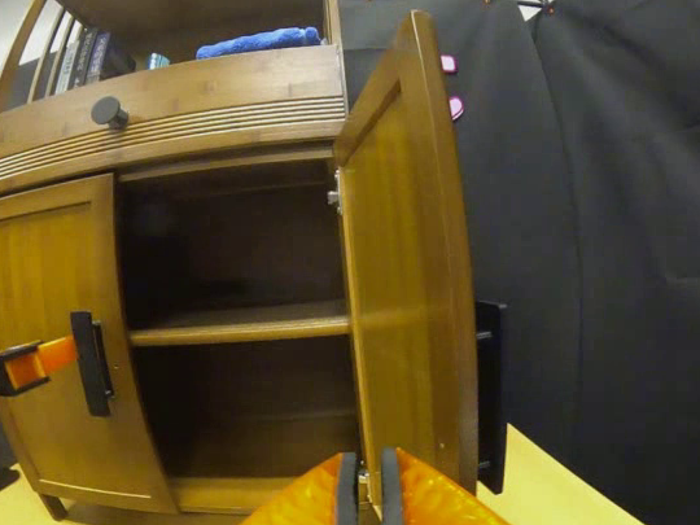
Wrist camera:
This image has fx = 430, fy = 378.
**Question:** So how far away from us is the light wooden floor located at (563, 507) in this picture?
A. 47.4 cm B. 30.7 cm
**Answer:** A. 47.4 cm

**Question:** For my depth test, please say which of point (547, 145) and point (311, 307) is the farther object.
A. point (547, 145) B. point (311, 307)
**Answer:** A. point (547, 145)

**Question:** Please report the distance between the lens and point (537, 305).
A. 98.7 cm B. 56.2 cm C. 173.2 cm
**Answer:** A. 98.7 cm

**Question:** Tell me how far into the scene point (95, 215) sits, measured from the camera.
A. 45.2 cm B. 367.2 cm C. 90.9 cm D. 182.6 cm
**Answer:** A. 45.2 cm

**Question:** What's the distance from my viewpoint to point (101, 478)?
A. 23.3 cm B. 45.6 cm
**Answer:** B. 45.6 cm

**Question:** Do you think point (692, 333) or point (551, 515) is closer to the camera?
A. point (551, 515) B. point (692, 333)
**Answer:** A. point (551, 515)

